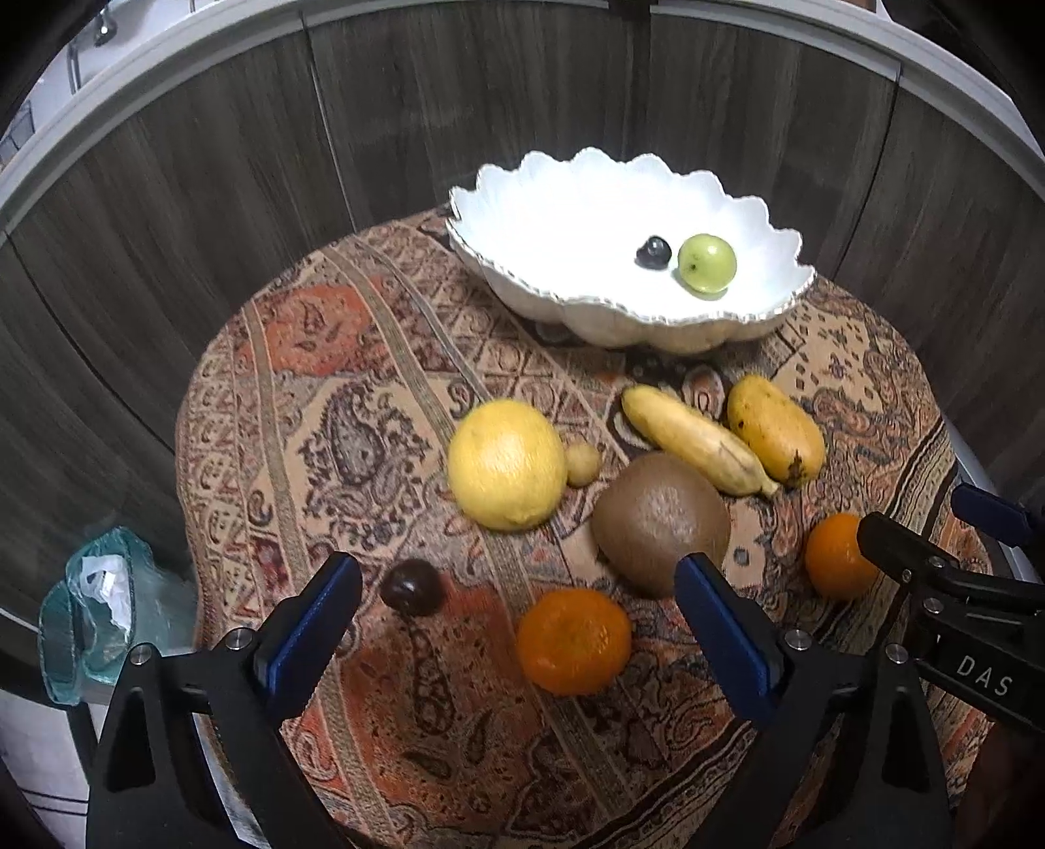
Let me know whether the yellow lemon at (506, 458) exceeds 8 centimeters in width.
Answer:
No.
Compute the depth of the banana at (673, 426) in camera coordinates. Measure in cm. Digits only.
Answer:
20.1
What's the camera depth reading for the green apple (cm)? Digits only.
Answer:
26.1
